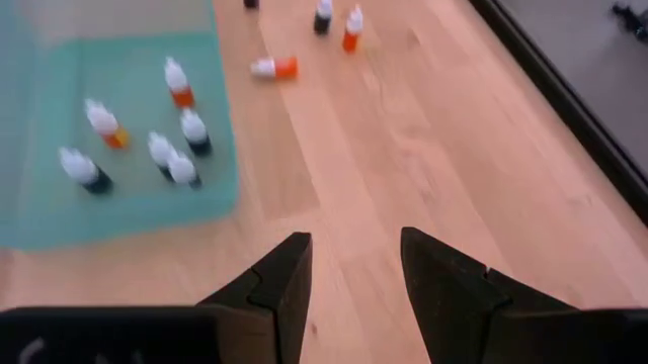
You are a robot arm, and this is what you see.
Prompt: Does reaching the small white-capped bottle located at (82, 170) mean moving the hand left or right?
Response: left

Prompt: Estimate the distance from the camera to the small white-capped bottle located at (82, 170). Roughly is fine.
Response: 24 centimetres

